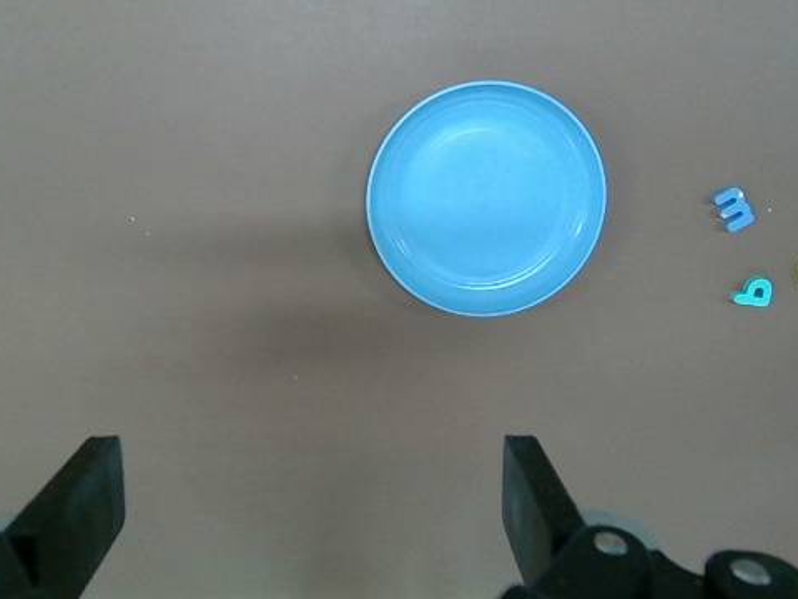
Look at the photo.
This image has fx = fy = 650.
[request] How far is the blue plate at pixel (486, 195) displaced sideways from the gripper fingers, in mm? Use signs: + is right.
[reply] 120
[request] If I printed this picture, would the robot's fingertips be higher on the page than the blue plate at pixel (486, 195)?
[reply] no
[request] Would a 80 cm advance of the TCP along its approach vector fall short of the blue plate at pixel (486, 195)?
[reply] no
